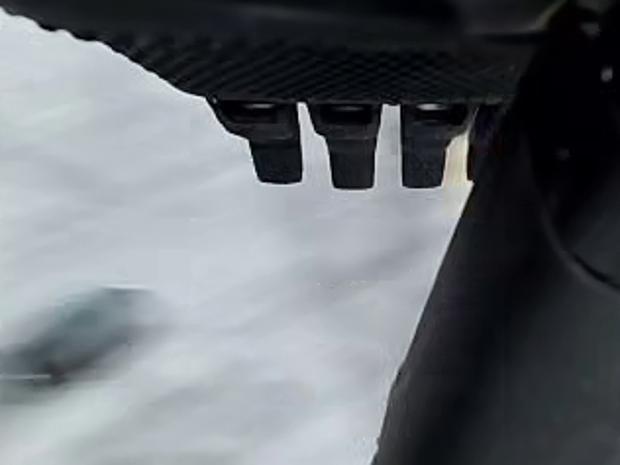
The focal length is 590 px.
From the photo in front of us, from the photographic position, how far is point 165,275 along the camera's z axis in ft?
2.137

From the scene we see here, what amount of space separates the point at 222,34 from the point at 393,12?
1.8 centimetres

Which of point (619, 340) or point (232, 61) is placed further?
point (232, 61)

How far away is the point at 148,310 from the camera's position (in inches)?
25.30

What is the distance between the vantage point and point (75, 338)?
0.621 metres

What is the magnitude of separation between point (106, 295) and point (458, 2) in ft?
2.047

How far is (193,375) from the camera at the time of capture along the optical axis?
0.648 m

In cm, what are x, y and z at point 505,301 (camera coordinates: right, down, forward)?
(2.0, 0.7, 5.8)

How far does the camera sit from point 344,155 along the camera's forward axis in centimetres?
15.9

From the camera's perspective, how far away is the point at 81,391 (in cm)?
61.7

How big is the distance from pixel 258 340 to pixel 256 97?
59.8cm

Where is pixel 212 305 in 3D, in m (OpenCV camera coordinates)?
(-0.101, 0.078, 0.660)

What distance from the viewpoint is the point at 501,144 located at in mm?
62

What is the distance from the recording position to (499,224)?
5.9cm

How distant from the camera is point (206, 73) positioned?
80 mm

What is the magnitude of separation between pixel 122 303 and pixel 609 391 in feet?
2.046

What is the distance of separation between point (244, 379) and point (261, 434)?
0.065 m

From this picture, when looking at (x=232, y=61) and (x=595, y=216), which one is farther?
(x=232, y=61)

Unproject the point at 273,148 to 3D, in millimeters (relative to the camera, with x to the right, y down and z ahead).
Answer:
(-8, -20, 149)

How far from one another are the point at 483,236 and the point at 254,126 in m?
0.080
